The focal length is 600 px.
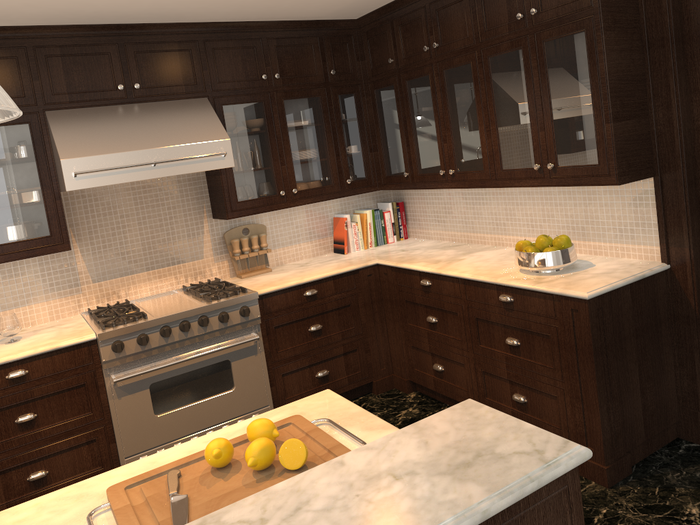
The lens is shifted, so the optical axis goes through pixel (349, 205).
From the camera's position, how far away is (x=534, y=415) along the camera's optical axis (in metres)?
3.10

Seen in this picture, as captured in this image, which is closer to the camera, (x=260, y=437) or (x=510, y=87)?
(x=260, y=437)

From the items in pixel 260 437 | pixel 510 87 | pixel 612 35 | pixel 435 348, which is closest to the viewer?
pixel 260 437

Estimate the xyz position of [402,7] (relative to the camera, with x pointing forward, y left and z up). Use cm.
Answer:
(392, -34, 129)

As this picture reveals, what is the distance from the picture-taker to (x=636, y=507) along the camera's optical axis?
2.58m

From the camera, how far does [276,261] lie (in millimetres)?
4394

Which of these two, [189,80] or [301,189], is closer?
[189,80]

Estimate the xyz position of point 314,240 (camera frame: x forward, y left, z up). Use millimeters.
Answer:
(4551, 265, -263)

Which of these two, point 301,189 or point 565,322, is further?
point 301,189

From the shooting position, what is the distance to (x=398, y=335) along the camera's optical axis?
4047 mm

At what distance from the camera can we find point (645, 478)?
9.09 ft

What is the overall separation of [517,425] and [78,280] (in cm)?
321

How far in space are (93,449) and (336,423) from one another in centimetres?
212

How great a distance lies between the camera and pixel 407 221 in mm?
4785

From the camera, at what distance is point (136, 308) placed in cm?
353

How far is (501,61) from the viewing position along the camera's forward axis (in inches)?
129

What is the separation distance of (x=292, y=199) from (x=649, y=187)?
2198 millimetres

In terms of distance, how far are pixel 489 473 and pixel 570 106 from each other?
2270 millimetres

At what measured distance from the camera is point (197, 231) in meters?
4.09

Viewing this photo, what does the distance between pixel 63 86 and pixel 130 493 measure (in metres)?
2.59

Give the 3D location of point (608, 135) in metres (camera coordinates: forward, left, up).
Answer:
(2.79, -1.20, 0.32)

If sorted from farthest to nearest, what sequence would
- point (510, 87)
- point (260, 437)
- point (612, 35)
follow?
point (510, 87) > point (612, 35) > point (260, 437)

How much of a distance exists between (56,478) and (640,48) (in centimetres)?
363
